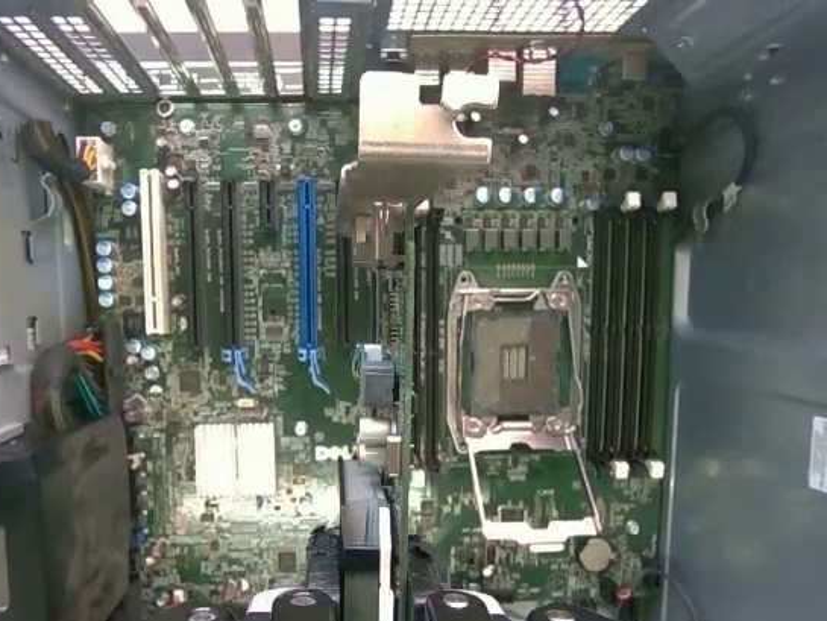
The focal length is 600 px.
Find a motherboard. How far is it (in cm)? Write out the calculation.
Location: (518, 310)
Edges: (127, 342), (667, 328)
Apparent span = √((667 − 127)² + (342 − 328)²) = 540 px
Physical span ≈ 30.3 cm
Depth = focal length × physical span / apparent span = 600 × 30.3 / 540 = 33.7 cm
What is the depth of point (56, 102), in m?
0.30
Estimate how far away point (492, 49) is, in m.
0.29
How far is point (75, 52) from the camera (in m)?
0.25
